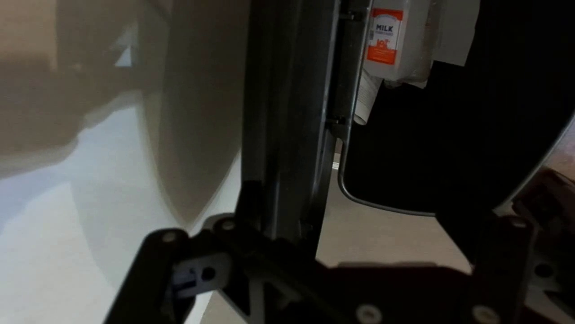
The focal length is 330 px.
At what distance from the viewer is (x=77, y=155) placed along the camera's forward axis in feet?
0.507

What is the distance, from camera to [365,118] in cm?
70.6

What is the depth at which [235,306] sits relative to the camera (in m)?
0.109

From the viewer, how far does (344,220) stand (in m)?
0.808

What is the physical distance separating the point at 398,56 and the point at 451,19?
162 mm

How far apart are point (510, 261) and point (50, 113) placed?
17.3 centimetres

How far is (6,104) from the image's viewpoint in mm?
122

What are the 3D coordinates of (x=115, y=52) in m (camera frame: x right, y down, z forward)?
(-0.082, -0.052, 0.156)

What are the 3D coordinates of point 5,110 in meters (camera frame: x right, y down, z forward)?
(-0.105, -0.020, 0.123)

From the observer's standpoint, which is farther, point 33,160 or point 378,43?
point 378,43

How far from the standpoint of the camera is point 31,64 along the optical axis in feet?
0.411

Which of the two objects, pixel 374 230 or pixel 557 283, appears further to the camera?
pixel 374 230

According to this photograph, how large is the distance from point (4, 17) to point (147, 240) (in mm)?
92

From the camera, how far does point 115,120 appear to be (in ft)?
0.549

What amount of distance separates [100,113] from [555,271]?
0.644 ft

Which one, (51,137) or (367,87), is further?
(367,87)

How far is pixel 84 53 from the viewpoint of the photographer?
142 millimetres

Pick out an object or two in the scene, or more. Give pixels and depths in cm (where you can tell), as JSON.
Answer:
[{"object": "milk container", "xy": [385, 35], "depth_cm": 65.9}, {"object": "lid", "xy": [290, 112]}]
